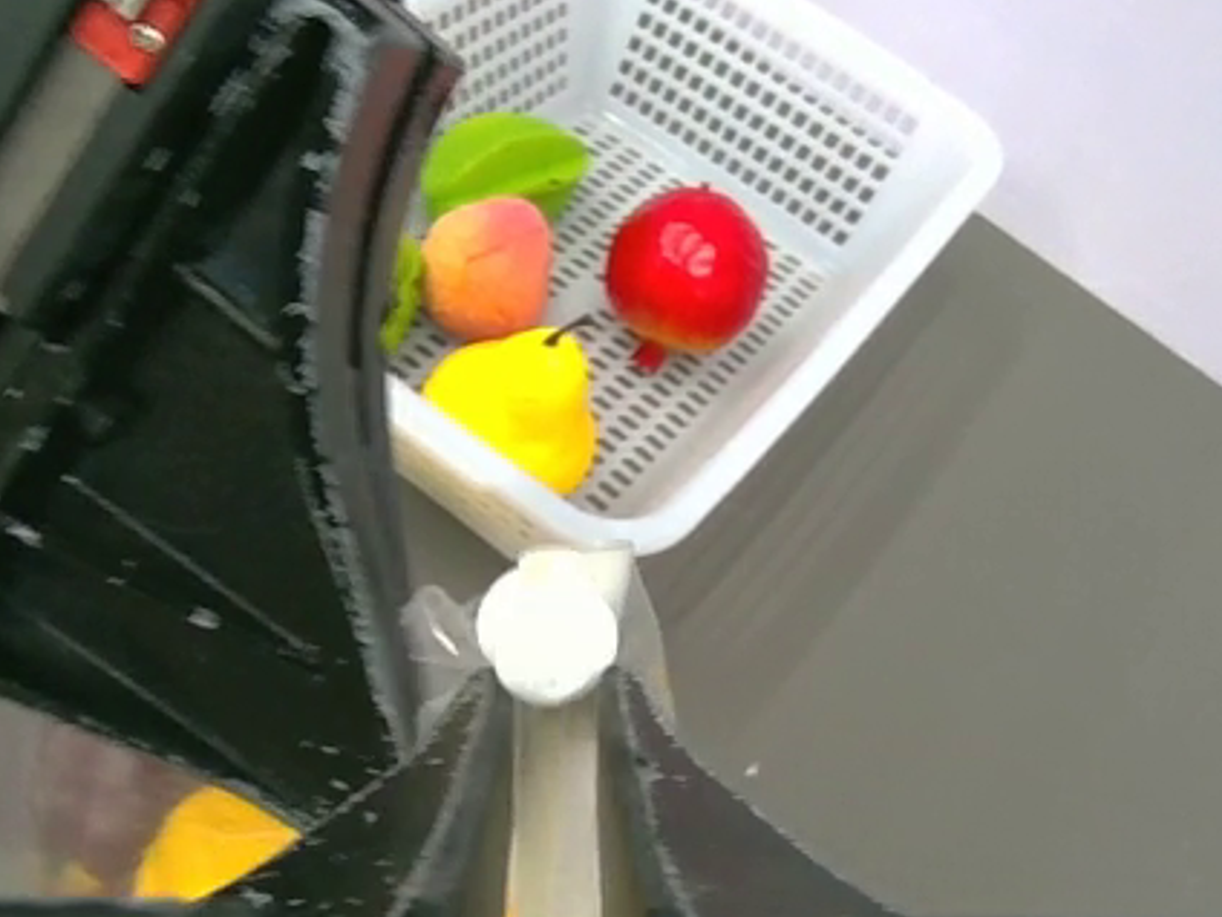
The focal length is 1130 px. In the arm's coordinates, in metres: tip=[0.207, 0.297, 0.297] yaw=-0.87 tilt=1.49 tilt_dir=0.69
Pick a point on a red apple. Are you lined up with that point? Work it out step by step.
Red apple: at (687, 260)
Going straight down, the gripper lands at: (553, 690)
Error right in the picture: about 0.096 m
Error up in the picture: about 0.328 m
Picture right, in the arm's axes = (cos(yaw), sin(yaw)) = (cos(-0.87), sin(-0.87)) = (0.645, -0.764)
Picture up, in the arm's axes = (-sin(yaw), cos(yaw)) = (0.764, 0.645)
Move = error right * picture right + error up * picture up = 0.096 * (0.645, -0.764) + 0.328 * (0.764, 0.645) = (0.313, 0.138) m
New position = tip + move = (0.207, 0.297) + (0.313, 0.138) = (0.520, 0.435) m
Length of the move = sqrt(0.313^2 + 0.138^2) = 0.342 m
Lined up (within 0.02 m)? 0.342 >= 0.02, so no
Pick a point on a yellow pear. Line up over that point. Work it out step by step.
Yellow pear: at (514, 390)
Going straight down, the gripper lands at: (553, 690)
Error right in the picture: about 0.020 m (measured parallel to the ground, though from here the point appears left of the landing spot)
Error up in the picture: about 0.233 m
Picture right, in the arm's axes = (cos(yaw), sin(yaw)) = (cos(-0.87), sin(-0.87)) = (0.645, -0.764)
Picture up, in the arm's axes = (-sin(yaw), cos(yaw)) = (0.764, 0.645)
Move = error right * picture right + error up * picture up = 0.020 * (0.645, -0.764) + 0.233 * (0.764, 0.645) = (0.191, 0.135) m
New position = tip + move = (0.207, 0.297) + (0.191, 0.135) = (0.398, 0.432) m
Length of the move = sqrt(0.191^2 + 0.135^2) = 0.234 m
Lined up to begin with (within 0.02 m)? 0.234 >= 0.02, so no
